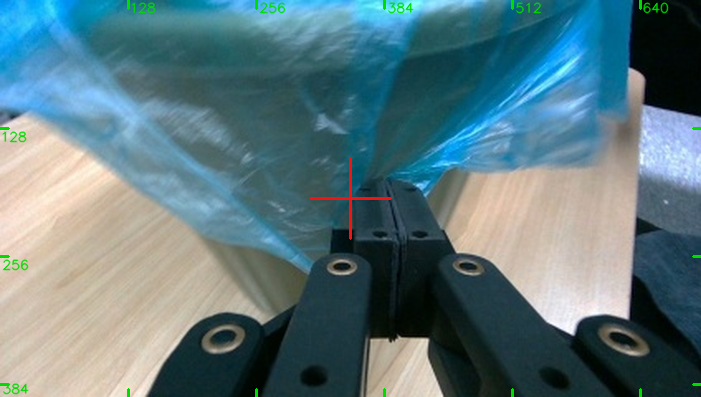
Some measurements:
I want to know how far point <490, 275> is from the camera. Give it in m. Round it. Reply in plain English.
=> Looks like 0.07 metres.
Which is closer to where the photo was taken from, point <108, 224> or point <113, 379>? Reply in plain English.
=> Should be point <113, 379>.
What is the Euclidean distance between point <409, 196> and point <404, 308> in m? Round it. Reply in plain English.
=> Around 0.04 metres.
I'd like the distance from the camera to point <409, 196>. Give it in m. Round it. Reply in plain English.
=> I'd say 0.11 metres.
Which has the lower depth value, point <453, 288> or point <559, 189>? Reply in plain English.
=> Looks like point <453, 288>.
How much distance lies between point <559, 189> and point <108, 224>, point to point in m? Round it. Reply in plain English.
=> approx 0.38 metres
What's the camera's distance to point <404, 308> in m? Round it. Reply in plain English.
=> The camera is 0.08 metres from point <404, 308>.
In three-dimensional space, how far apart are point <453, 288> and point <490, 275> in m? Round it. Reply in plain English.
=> They're about 0.01 metres apart.
